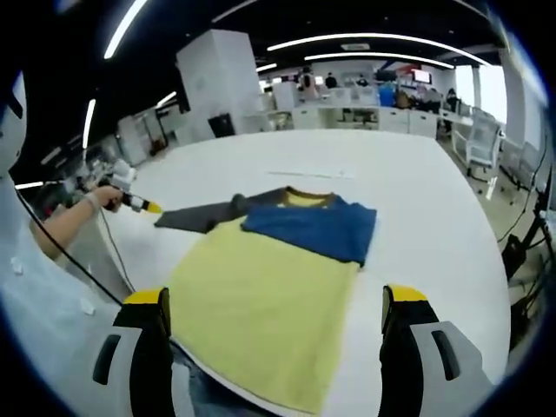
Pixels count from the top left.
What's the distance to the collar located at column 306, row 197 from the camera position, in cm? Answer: 47.3
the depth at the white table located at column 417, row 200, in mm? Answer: 371
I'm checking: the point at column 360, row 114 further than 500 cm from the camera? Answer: no
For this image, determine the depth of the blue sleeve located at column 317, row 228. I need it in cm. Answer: 37.4
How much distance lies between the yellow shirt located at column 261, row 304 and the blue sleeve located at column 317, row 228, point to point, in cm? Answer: 19.1
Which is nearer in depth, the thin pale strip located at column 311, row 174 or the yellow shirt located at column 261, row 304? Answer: yellow shirt
